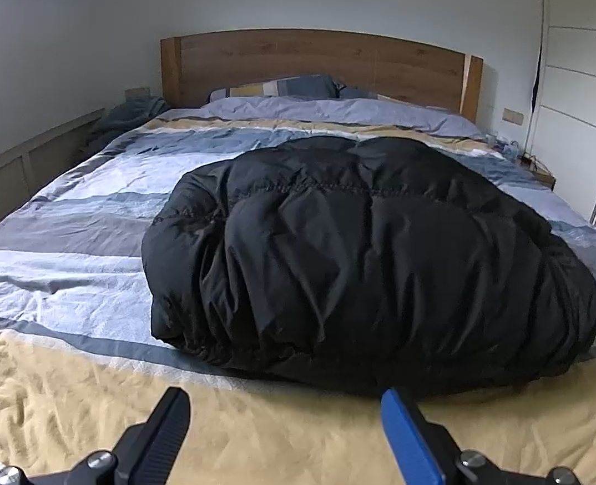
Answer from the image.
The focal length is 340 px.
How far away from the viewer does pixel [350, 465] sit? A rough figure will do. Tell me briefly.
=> Pixel [350, 465] has a depth from the camera of 9 inches.
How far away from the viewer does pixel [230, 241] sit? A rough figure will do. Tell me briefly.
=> Pixel [230, 241] has a depth from the camera of 12 inches.
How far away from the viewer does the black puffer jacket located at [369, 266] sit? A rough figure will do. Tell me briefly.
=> The black puffer jacket located at [369, 266] has a depth from the camera of 11 inches.
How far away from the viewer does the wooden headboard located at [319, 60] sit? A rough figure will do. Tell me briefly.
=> The wooden headboard located at [319, 60] has a depth from the camera of 68 inches.
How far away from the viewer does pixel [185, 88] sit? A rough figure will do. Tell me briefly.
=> Pixel [185, 88] has a depth from the camera of 70 inches.
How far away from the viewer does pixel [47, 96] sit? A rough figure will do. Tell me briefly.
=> Pixel [47, 96] has a depth from the camera of 50 inches.
